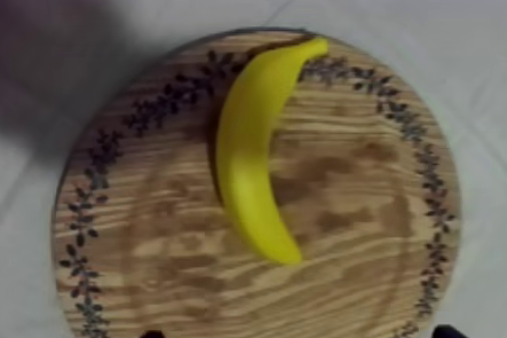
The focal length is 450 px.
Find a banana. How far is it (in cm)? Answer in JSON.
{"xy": [248, 160], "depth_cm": 27.3}
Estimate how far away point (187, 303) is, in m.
0.311
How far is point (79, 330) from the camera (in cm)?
28.5
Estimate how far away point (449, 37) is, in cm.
32.3
